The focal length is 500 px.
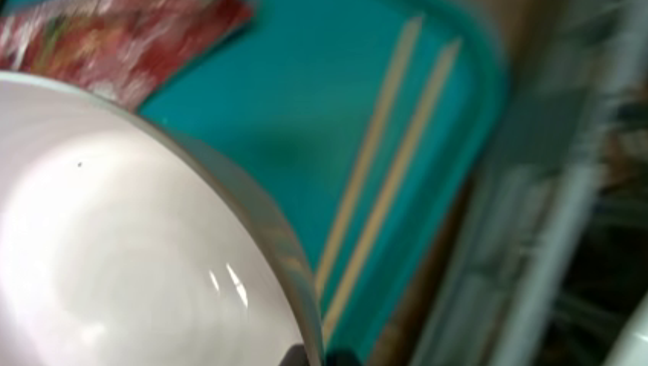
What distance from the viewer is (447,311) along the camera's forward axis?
23.6cm

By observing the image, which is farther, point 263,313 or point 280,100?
point 280,100

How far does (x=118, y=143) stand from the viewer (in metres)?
0.12

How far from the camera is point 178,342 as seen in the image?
132 mm

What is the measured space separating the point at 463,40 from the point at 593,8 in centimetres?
6.9

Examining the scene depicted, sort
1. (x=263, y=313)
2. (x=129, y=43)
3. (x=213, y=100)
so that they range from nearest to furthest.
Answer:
(x=263, y=313) → (x=129, y=43) → (x=213, y=100)

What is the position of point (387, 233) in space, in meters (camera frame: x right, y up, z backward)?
(0.035, -0.028, -0.276)

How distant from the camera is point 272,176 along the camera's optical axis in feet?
0.90

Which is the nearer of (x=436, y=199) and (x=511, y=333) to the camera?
(x=511, y=333)

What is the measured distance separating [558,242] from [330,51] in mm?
156

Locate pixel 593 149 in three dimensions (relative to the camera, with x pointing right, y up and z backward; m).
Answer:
(0.099, 0.012, -0.182)

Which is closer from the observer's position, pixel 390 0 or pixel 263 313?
pixel 263 313

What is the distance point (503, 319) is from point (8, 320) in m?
0.17

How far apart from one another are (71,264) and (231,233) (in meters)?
0.05

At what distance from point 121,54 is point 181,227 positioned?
0.525 ft

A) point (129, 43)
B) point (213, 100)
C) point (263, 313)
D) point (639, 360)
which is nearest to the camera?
point (263, 313)

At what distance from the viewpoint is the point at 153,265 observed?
13.0cm

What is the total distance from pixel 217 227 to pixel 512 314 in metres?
0.12

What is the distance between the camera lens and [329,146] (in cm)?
27.5

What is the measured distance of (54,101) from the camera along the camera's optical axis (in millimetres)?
102

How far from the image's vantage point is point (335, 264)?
0.902ft

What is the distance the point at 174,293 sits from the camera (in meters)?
0.13

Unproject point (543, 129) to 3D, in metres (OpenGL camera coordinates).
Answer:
(0.096, 0.023, -0.217)
